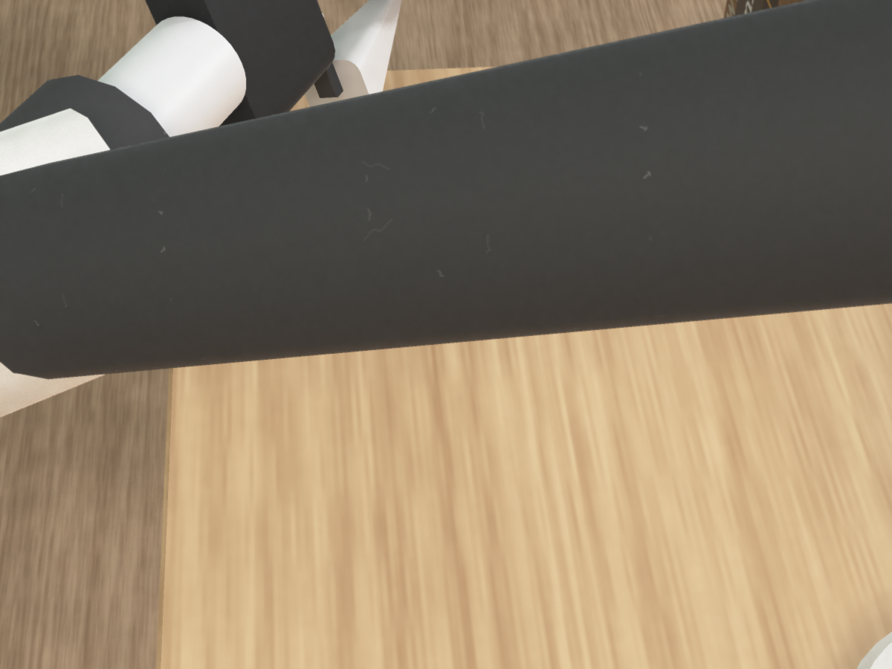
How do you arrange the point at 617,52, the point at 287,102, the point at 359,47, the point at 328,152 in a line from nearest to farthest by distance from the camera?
the point at 617,52, the point at 328,152, the point at 287,102, the point at 359,47

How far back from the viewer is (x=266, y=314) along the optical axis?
377 millimetres

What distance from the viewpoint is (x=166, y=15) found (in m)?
0.556

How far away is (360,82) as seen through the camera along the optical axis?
0.629 meters

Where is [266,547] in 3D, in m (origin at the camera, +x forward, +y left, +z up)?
(0.580, 0.068, -0.080)

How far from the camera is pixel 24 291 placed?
41.8cm

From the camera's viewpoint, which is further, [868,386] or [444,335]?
[868,386]

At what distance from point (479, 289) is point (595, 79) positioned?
0.053 metres

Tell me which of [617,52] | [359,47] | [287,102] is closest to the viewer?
[617,52]

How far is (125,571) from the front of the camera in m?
1.388

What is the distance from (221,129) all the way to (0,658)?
3.411 feet

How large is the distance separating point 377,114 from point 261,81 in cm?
22.6

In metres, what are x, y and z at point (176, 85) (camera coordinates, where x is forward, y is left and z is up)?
(0.526, 0.092, 0.085)

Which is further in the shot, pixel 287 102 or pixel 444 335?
pixel 287 102

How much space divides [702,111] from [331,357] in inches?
14.36

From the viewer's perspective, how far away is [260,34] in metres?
0.572

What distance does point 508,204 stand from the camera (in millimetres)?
326

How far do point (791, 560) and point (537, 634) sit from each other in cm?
10.3

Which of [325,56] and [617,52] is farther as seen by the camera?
[325,56]

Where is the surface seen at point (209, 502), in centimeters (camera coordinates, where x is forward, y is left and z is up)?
(59.4, 9.1, -6.5)

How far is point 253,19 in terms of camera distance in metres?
0.568

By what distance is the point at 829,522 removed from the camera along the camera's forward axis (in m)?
0.594

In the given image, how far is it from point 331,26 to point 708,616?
1.504 metres
